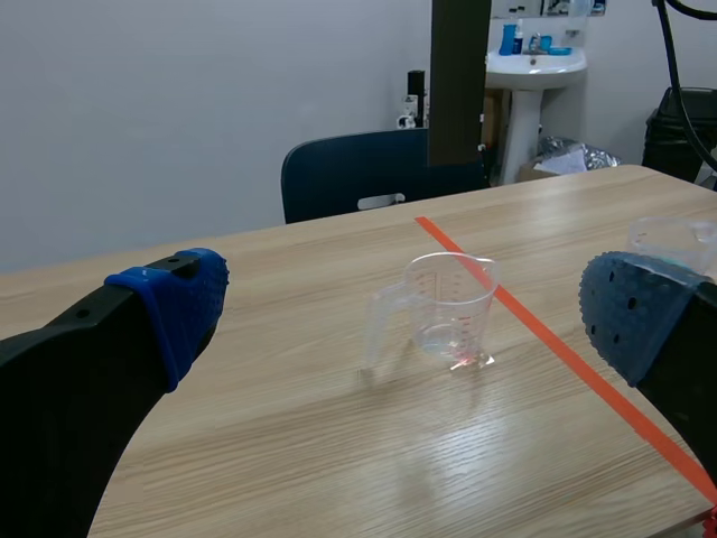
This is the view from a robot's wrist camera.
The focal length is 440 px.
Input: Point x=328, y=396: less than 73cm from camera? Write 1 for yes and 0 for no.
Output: 1
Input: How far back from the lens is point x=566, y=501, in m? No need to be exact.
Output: It's about 0.33m away.
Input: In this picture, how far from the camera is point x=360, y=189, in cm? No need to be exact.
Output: The camera is 95cm from point x=360, y=189.
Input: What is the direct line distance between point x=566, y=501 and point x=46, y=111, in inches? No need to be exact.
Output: Best guess: 41in.
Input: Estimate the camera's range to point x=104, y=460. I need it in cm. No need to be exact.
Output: 8cm or so.
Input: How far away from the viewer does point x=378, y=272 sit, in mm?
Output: I'd estimate 608mm.
